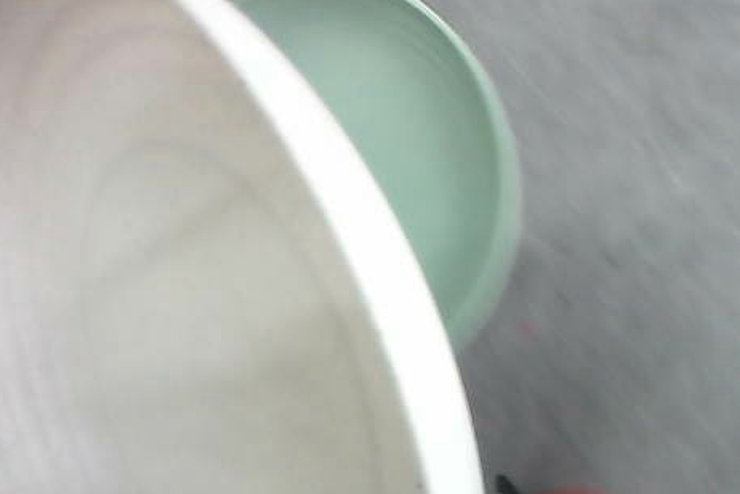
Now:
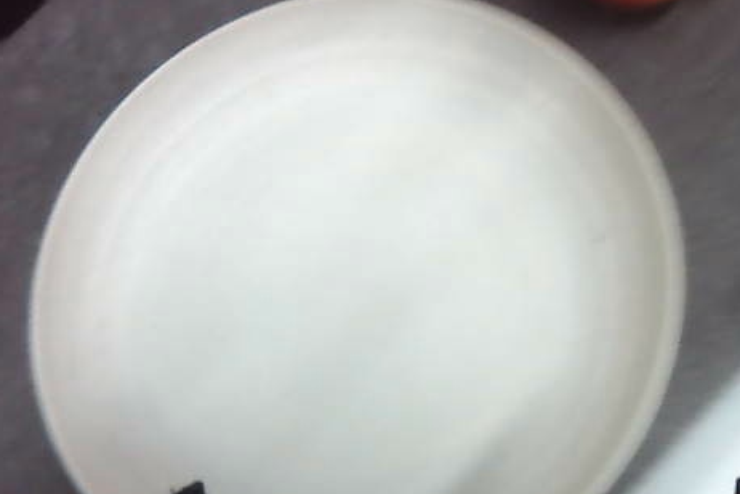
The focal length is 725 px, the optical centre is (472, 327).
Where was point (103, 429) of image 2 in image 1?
out of view
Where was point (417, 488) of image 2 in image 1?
out of view
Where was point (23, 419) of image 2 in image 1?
out of view
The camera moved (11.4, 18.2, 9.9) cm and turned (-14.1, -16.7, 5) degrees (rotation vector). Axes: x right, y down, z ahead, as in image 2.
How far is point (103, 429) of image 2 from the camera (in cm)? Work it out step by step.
In image 1: out of view, so can't triangulate
Depth ≈ 23.1 cm
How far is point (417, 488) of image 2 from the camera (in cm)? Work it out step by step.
In image 1: out of view, so can't triangulate
Depth ≈ 23.3 cm
